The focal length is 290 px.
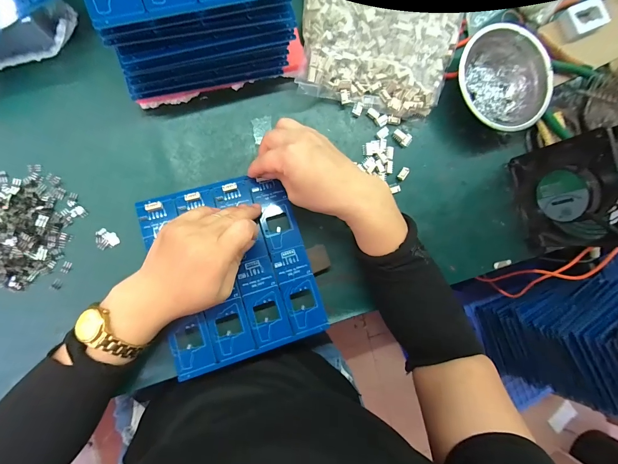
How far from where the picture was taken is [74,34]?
0.300m

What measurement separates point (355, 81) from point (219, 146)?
17.6cm

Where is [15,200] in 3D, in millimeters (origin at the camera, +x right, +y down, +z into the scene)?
(-293, -31, 294)

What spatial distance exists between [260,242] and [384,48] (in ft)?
0.902

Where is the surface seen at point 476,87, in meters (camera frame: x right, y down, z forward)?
(0.220, -0.191, 0.388)

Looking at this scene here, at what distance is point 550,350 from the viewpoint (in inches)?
22.05

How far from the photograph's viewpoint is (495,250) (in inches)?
15.60

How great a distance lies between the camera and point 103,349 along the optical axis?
241 millimetres

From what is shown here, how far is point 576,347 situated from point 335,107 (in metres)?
0.573

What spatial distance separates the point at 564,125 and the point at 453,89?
16.6 cm

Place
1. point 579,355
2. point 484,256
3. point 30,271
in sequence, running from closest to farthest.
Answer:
point 30,271 → point 484,256 → point 579,355

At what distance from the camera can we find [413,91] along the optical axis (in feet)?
1.159

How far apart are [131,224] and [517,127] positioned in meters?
0.462

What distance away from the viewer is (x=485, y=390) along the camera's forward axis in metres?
0.275

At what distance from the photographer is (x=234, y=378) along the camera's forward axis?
32.8 centimetres

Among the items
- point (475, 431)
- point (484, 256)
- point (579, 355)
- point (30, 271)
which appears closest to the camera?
point (475, 431)

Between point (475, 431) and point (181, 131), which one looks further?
point (181, 131)

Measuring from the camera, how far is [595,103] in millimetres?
414

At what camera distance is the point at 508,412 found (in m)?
0.262

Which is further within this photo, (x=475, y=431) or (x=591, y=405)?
(x=591, y=405)

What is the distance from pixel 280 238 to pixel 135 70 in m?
0.207

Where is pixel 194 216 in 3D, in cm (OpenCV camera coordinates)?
(-10.9, -1.4, 28.0)

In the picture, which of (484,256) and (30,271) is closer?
(30,271)
